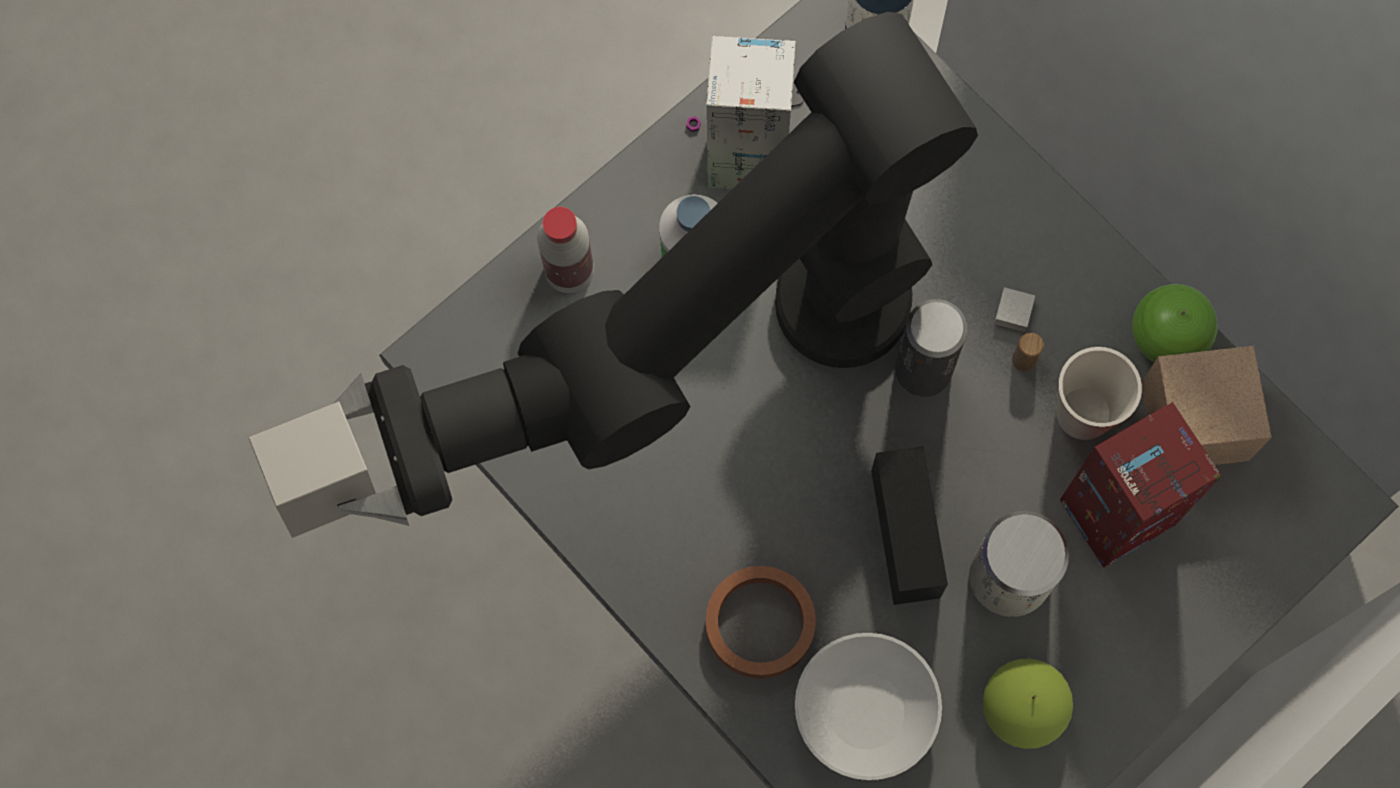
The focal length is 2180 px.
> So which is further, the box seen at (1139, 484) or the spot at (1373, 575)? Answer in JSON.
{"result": "spot at (1373, 575)"}
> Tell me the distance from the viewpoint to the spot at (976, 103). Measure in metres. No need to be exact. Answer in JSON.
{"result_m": 2.1}
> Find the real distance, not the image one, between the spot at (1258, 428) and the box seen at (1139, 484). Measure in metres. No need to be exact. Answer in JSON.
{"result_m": 0.2}
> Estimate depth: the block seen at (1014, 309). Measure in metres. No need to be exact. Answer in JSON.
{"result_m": 2.0}
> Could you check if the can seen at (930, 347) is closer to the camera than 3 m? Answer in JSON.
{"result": true}
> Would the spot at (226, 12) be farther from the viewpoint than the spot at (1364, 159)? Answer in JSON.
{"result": true}
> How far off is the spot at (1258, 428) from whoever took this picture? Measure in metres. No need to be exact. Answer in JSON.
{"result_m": 1.9}
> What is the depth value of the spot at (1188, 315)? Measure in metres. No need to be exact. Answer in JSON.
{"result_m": 2.0}
